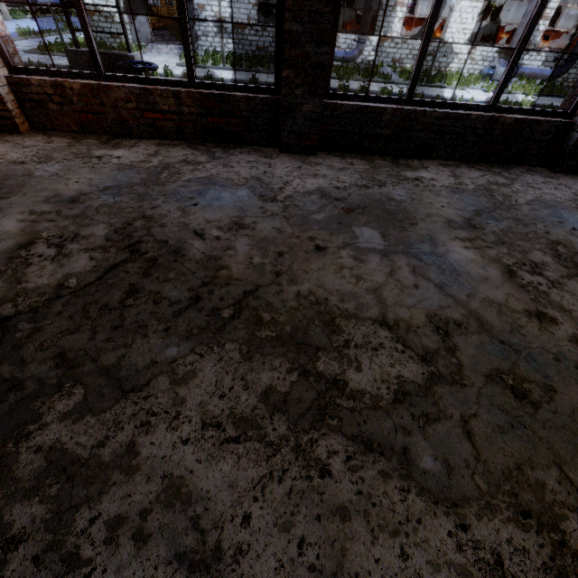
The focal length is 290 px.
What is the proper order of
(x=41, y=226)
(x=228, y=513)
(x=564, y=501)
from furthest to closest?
(x=41, y=226) > (x=564, y=501) > (x=228, y=513)

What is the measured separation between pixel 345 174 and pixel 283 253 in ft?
6.84

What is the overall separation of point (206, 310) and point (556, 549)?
2.31 meters

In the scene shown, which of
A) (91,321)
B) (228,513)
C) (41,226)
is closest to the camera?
(228,513)

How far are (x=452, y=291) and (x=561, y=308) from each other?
2.98 feet

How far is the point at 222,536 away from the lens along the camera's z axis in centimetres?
129

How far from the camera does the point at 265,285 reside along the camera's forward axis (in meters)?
2.43

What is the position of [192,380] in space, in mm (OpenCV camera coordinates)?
(-598, 570, 1796)

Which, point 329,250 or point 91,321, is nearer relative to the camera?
point 91,321

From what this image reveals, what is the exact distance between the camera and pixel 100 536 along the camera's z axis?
1.26m

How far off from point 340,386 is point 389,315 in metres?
0.77

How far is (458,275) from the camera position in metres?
2.71

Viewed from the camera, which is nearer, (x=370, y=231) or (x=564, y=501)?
(x=564, y=501)

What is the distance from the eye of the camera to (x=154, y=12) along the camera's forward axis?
84.7 feet

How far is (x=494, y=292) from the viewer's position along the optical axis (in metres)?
2.57

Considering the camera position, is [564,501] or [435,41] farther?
[435,41]

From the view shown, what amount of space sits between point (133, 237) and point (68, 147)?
268cm

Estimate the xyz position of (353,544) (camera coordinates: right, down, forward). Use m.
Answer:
(0.29, 1.15, 1.30)

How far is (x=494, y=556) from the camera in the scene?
130 cm

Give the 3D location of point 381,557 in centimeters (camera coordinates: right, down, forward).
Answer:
(41, 118, 127)

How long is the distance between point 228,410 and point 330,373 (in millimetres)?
672

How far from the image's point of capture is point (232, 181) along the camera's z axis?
12.4 feet

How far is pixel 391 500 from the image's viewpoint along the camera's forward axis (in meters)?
1.42
